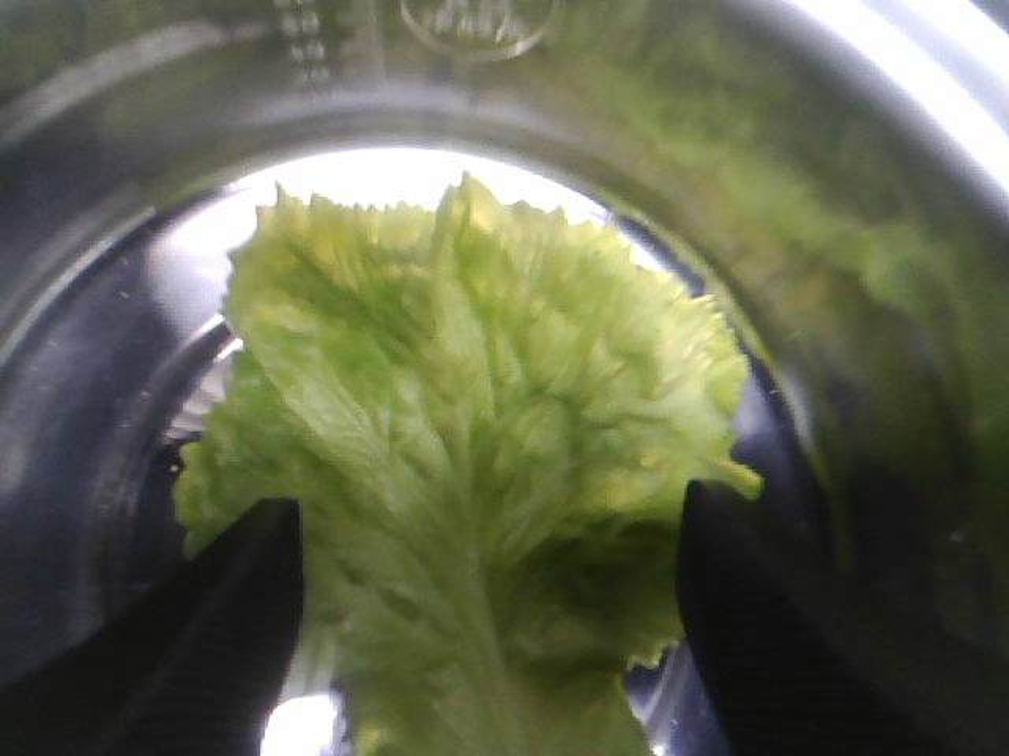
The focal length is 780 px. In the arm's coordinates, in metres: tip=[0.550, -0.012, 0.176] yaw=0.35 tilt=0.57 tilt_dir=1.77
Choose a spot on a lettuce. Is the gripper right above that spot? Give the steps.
Lettuce: pixel (489, 402)
Spot straight below the gripper: (487, 539)
Offset right in the image ≈ -0.001 m
Offset up in the image ≈ 0.022 m
Image right, in the arm's axes = (cos(yaw), sin(yaw)) = (cos(0.35), sin(0.35)) = (0.939, 0.343)
Image up, in the arm's axes = (-sin(yaw), cos(yaw)) = (-0.343, 0.939)
Move = offset right × image right + offset up × image up = -0.001 × (0.939, 0.343) + 0.022 × (-0.343, 0.939) = (-0.008, 0.020) m
Target = tip + move = (0.550, -0.012) + (-0.008, 0.020) = (0.542, 0.008) m
Distance to move = √((-0.008)² + 0.020²) = 0.022 m
Lined up (within 0.02 m)? 0.022 ≥ 0.02, so no
